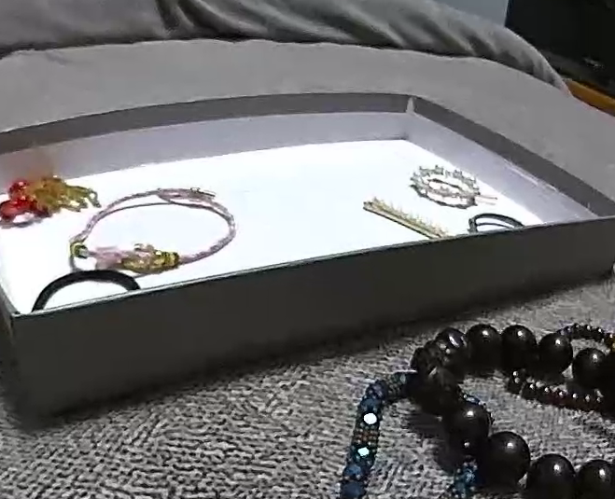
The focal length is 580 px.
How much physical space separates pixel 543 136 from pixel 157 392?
0.51m

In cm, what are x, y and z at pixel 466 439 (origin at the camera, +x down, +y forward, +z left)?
(5.1, 15.1, -4.6)

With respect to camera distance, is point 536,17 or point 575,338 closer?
point 575,338

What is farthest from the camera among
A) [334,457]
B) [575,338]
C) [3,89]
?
[3,89]

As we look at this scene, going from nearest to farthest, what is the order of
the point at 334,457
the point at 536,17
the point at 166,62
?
the point at 334,457
the point at 166,62
the point at 536,17

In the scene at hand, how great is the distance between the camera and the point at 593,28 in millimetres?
1486

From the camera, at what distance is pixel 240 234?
0.856 feet

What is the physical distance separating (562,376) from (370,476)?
9.4cm

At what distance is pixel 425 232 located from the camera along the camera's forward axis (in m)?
0.28

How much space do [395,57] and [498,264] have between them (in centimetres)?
67.0

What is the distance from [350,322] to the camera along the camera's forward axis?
19.3 cm

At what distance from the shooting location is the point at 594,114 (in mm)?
797

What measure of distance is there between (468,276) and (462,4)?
2.25m

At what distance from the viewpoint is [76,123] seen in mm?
296

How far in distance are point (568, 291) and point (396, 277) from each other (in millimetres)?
117

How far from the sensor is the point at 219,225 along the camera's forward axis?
0.882 ft

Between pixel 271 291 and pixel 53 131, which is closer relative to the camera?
pixel 271 291

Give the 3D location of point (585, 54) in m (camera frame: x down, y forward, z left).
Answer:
(-0.630, 1.532, -0.840)

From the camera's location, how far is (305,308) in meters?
0.18

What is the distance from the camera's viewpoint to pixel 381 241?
27.3cm

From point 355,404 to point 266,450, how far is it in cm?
3.4

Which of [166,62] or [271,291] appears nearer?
[271,291]

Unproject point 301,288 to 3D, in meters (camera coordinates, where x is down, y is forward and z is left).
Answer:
(0.012, 0.173, 0.002)
